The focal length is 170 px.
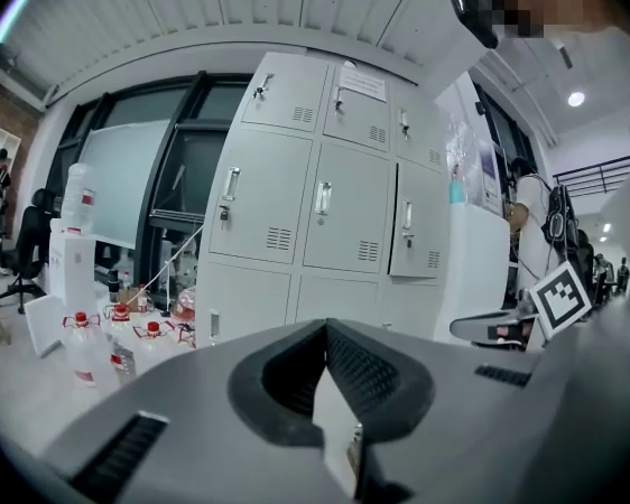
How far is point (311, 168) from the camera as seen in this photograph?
0.506 m

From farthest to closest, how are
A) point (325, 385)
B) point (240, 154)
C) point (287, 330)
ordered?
point (325, 385), point (240, 154), point (287, 330)

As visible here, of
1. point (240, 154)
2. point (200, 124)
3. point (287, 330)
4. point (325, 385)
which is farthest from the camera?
point (200, 124)

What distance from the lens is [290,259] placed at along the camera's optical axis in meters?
0.509

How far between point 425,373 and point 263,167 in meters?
0.572

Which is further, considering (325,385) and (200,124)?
(200,124)

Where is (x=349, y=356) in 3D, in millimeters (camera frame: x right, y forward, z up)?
(18, 86, -59)

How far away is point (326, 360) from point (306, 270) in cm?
41.2

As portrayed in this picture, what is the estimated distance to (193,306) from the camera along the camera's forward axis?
3.014 feet

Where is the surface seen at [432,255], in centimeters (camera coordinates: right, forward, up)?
(45.4, 57.7, -2.2)

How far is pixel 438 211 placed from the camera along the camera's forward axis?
0.582 metres

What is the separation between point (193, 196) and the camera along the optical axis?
4.089ft

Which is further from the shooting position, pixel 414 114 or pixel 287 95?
pixel 414 114

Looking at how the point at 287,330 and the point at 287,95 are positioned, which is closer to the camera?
the point at 287,330

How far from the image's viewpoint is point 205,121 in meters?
1.046

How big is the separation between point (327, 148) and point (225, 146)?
34.4 centimetres

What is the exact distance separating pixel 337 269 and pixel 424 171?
532 millimetres

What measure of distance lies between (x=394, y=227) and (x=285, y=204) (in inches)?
14.92

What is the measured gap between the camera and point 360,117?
1.708ft

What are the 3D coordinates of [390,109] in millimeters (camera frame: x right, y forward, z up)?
(320, 539, 609)

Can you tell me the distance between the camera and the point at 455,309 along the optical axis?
56.0 cm

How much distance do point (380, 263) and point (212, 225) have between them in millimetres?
554

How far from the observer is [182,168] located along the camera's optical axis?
1204mm
